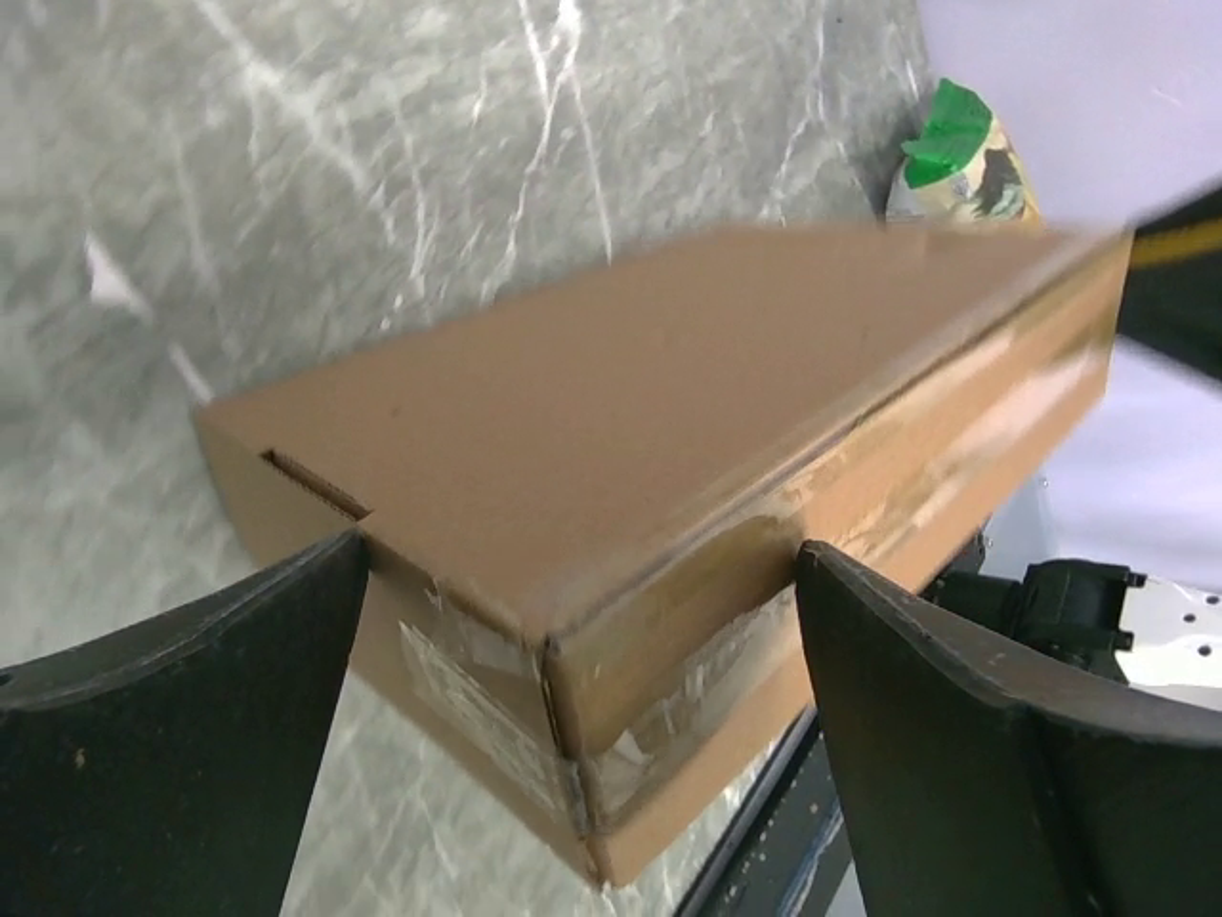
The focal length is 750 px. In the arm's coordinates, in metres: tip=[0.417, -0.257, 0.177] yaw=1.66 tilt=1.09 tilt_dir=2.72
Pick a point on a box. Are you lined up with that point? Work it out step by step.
Box: pixel (583, 472)
Going straight down, the gripper lands at: (578, 552)
Error right in the image ≈ 0.002 m
Error up in the image ≈ 0.016 m
Image right, in the arm's axes = (cos(yaw), sin(yaw)) = (cos(1.66), sin(1.66)) = (-0.089, 0.996)
Image up, in the arm's axes = (-sin(yaw), cos(yaw)) = (-0.996, -0.089)
Move = error right × image right + error up × image up = 0.002 × (-0.089, 0.996) + 0.016 × (-0.996, -0.089) = (-0.016, 0.001) m
Goal = tip + move = (0.417, -0.257) + (-0.016, 0.001) = (0.401, -0.256) m
Length of the move = √((-0.016)² + 0.001²) = 0.016 m
Lined up (within 0.02 m)? 0.016 < 0.02, so yes
